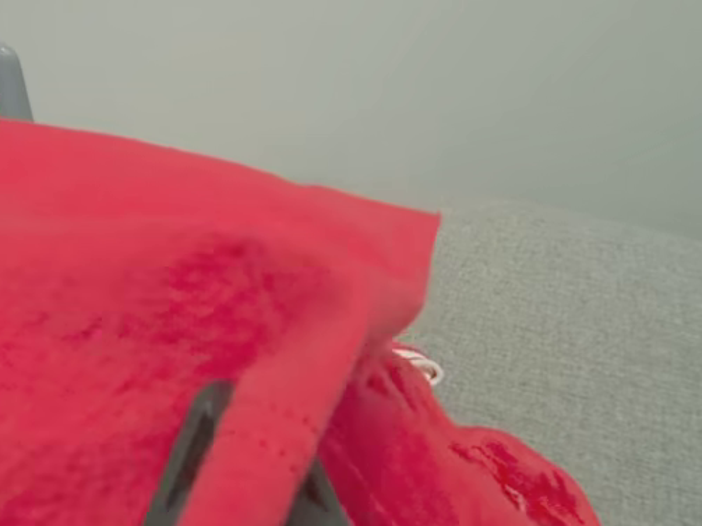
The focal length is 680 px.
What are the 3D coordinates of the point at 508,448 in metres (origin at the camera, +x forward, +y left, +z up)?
(0.188, -0.043, -0.051)

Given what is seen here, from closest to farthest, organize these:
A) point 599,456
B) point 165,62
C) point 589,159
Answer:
1. point 599,456
2. point 589,159
3. point 165,62

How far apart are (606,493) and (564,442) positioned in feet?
0.065

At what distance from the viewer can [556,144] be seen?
2.134ft

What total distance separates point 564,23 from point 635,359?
0.414 metres

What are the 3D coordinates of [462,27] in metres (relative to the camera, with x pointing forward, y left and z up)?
(0.619, -0.091, 0.196)

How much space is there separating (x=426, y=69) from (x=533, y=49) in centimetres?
9.0

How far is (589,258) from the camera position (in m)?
0.313

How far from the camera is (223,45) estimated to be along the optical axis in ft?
2.249

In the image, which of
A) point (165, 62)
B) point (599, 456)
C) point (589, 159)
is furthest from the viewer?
point (165, 62)

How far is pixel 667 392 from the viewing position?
0.787 feet

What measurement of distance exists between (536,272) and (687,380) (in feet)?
0.243

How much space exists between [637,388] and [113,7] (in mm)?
638

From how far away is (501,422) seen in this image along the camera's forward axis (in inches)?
8.71

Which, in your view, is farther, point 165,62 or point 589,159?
point 165,62

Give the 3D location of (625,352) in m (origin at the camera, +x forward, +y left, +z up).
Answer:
(0.256, -0.098, -0.033)

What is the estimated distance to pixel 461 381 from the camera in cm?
23.5

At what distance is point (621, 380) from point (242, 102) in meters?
0.554

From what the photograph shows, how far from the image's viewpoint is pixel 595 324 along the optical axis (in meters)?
0.268

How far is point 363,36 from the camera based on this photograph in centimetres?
64.5

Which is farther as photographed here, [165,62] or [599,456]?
[165,62]

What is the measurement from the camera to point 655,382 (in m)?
0.243
